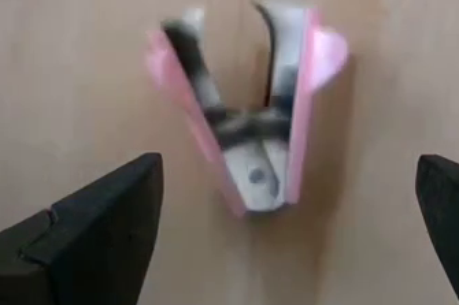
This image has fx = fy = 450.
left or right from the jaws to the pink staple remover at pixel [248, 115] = Left.
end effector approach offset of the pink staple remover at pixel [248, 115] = 1.2 cm.
